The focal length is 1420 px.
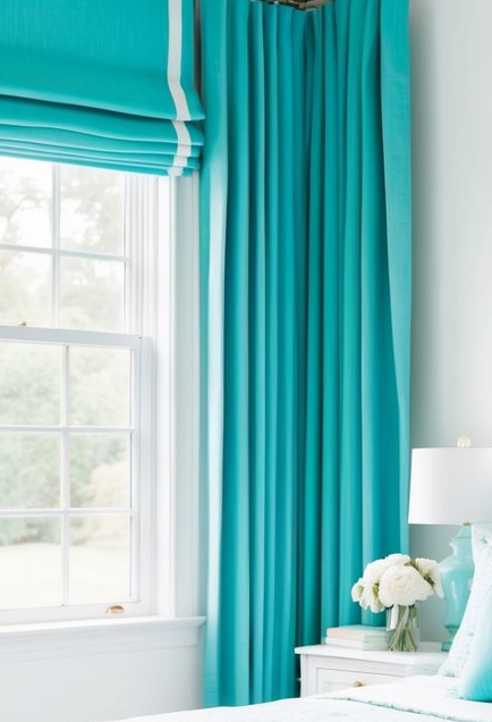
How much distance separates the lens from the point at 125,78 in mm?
4373

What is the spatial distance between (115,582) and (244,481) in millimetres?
520

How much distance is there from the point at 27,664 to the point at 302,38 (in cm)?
224

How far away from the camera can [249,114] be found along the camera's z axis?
4.67m

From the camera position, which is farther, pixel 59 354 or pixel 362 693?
pixel 59 354

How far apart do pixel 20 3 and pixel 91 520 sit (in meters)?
1.59

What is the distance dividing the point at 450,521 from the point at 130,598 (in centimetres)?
112

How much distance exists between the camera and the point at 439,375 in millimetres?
4546

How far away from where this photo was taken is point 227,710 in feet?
10.5

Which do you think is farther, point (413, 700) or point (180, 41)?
point (180, 41)

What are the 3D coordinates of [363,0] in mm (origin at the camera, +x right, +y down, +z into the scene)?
(384, -1179, 4668)

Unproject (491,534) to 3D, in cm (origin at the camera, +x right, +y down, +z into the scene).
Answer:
(68, 48, 398)

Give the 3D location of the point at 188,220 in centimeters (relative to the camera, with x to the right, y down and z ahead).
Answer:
(-19, -45, 460)

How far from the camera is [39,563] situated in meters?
4.33

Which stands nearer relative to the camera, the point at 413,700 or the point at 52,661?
the point at 413,700

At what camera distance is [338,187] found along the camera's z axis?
470cm

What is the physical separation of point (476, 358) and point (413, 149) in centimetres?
75

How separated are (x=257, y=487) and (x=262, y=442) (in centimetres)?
15

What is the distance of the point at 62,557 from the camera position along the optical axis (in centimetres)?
437

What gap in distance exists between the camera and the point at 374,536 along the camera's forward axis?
14.8ft

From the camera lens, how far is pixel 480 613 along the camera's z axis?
340 centimetres
